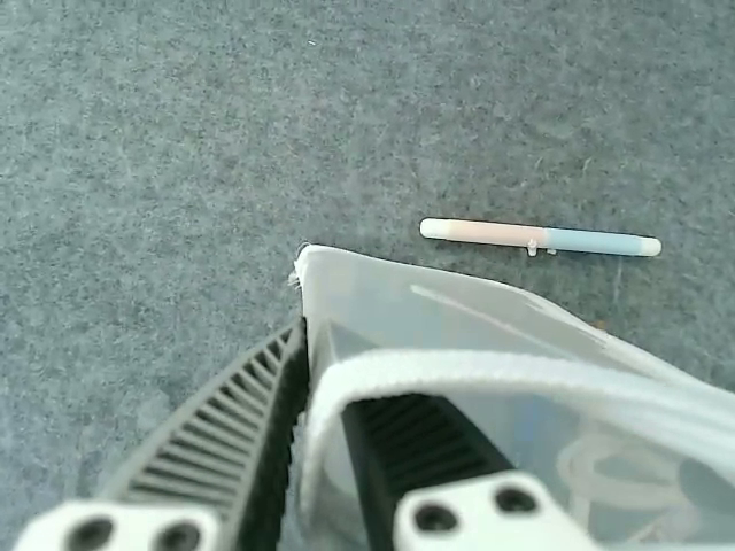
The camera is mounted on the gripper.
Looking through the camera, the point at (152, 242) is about 11.6 in away.
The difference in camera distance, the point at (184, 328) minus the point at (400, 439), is 7.7 in.
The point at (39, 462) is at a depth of 10.5 in.
